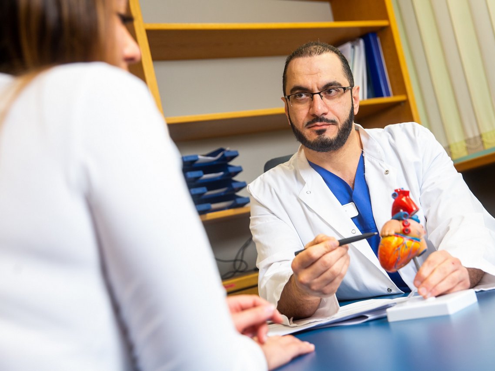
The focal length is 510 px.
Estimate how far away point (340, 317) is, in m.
1.082
